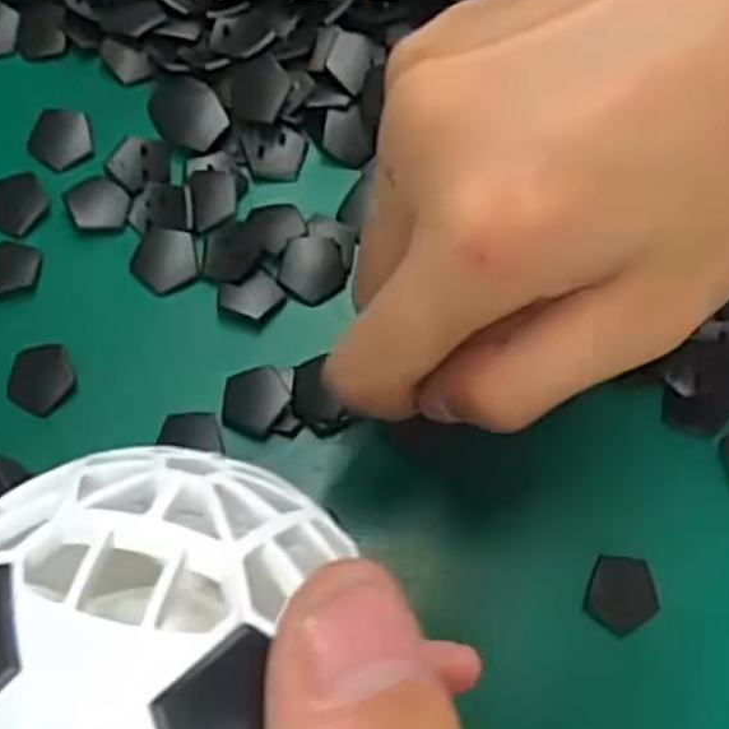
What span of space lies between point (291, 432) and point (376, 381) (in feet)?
0.21

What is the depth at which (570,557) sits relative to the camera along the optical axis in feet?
0.76

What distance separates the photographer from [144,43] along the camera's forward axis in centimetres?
28.5

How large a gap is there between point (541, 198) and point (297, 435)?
106mm

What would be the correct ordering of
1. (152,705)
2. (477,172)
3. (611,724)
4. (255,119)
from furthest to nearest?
(255,119) > (611,724) > (477,172) > (152,705)

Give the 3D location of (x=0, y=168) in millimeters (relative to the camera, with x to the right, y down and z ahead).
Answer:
(-108, -57, 275)

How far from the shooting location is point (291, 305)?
25.9 cm

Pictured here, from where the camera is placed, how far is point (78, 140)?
0.28 m

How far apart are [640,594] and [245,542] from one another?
6.19 inches

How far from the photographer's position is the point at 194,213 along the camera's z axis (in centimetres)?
26.7

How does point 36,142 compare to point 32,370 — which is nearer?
point 32,370

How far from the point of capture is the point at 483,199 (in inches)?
6.32

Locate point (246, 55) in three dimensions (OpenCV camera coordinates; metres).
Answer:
(-0.035, -0.090, 0.280)

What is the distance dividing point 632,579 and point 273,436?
10.1 cm

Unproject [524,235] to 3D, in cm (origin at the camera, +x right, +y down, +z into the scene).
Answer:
(2.8, -2.2, 16.2)

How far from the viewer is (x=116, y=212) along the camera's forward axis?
26.8cm

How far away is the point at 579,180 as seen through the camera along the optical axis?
162mm

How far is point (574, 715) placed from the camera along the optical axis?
0.21m

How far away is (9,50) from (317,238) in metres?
0.12

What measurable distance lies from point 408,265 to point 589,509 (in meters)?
0.10

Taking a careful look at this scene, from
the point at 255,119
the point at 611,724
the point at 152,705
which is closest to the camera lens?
the point at 152,705

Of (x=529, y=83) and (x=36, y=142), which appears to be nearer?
(x=529, y=83)

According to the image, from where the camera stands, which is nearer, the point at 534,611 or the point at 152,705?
the point at 152,705
